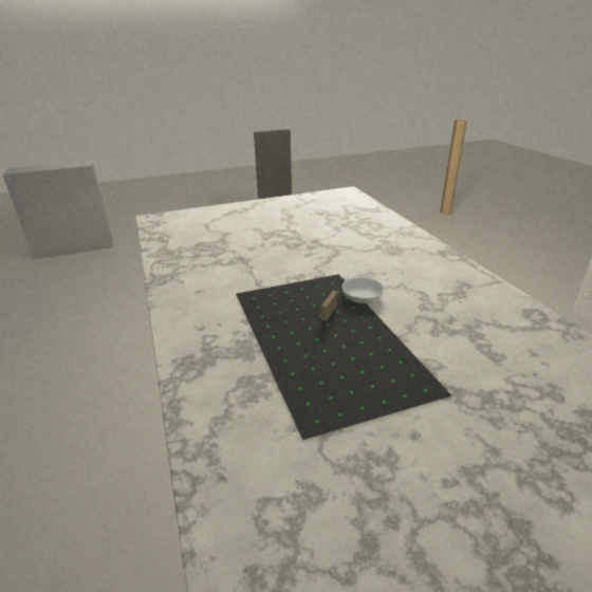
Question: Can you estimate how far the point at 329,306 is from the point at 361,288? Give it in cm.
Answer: 11.2

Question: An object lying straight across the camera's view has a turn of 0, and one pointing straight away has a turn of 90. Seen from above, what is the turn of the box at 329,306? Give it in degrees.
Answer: 66

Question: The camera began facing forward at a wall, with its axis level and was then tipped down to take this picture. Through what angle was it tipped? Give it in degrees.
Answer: 31

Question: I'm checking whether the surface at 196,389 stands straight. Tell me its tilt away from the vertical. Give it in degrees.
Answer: 90

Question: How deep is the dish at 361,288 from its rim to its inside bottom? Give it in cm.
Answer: 1.2

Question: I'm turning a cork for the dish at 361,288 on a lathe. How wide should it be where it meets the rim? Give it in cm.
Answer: 7.2

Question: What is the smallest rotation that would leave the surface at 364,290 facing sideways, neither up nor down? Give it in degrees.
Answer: 89

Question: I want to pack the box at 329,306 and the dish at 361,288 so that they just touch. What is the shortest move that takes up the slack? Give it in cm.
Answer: 2.3

